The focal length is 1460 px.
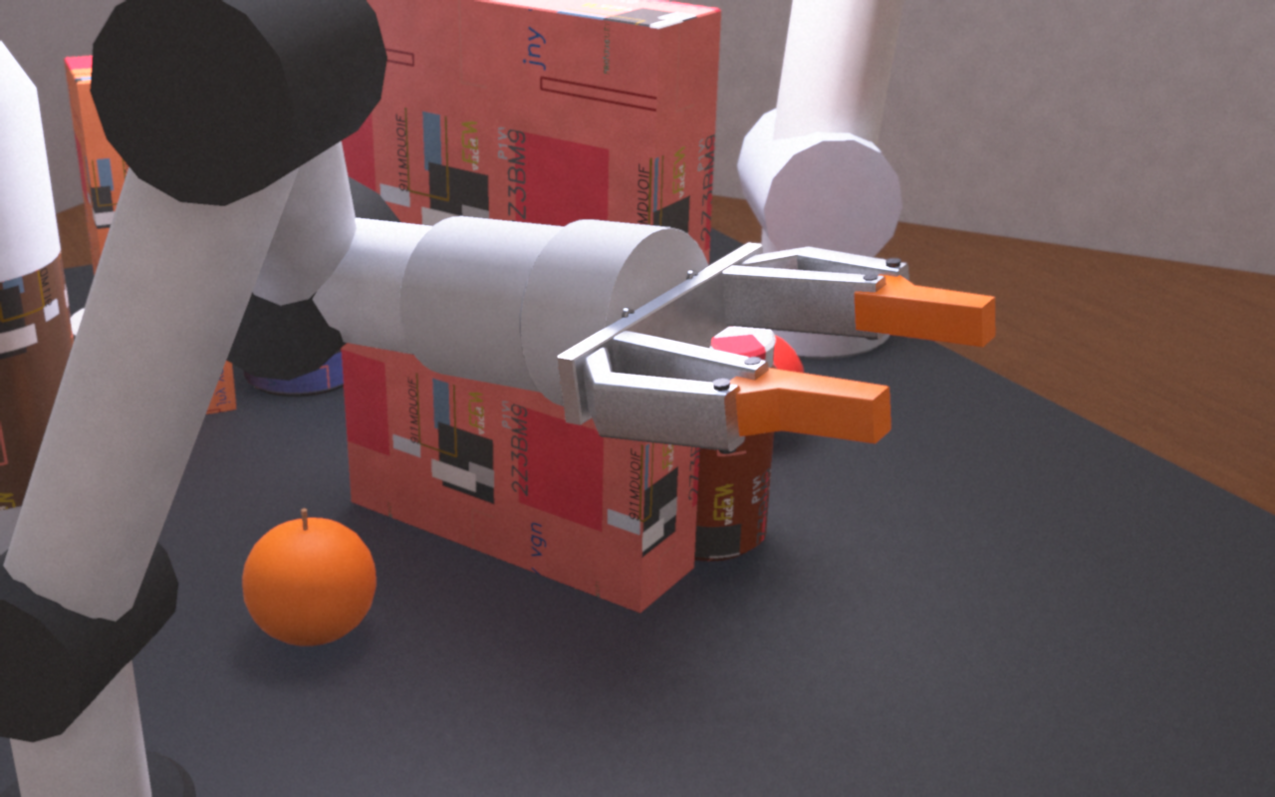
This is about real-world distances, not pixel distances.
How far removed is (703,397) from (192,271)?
5.88 inches

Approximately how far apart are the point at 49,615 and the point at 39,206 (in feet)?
0.936

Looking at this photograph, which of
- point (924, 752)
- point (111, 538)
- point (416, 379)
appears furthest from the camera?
point (416, 379)

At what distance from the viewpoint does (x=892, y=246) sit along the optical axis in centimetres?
401.0

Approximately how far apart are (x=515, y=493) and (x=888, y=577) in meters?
0.196

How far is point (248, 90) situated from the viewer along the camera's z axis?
0.364 meters

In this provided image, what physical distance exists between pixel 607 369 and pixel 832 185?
1.964ft

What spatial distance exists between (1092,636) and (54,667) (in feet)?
1.552

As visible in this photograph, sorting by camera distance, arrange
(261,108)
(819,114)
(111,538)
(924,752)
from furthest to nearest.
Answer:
(819,114) → (924,752) → (111,538) → (261,108)

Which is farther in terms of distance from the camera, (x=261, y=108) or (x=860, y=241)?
(x=860, y=241)

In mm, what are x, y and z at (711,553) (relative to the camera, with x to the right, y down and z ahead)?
(38, 80, 748)

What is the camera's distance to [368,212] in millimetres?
522

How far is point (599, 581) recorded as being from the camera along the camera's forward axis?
0.719 m

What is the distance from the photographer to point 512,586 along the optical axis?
73.1 cm

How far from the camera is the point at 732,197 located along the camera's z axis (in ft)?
14.358

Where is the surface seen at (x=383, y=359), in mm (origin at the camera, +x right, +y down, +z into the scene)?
(-130, -20, 749)

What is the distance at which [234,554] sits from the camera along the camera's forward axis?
0.752 m

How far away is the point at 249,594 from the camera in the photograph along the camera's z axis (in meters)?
0.660

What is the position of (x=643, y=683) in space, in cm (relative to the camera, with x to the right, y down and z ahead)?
(0.3, 12.9, 66.1)

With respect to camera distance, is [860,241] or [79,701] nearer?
[79,701]

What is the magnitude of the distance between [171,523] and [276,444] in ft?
0.329

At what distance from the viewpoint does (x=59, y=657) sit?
46.0 centimetres

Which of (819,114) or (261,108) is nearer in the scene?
(261,108)
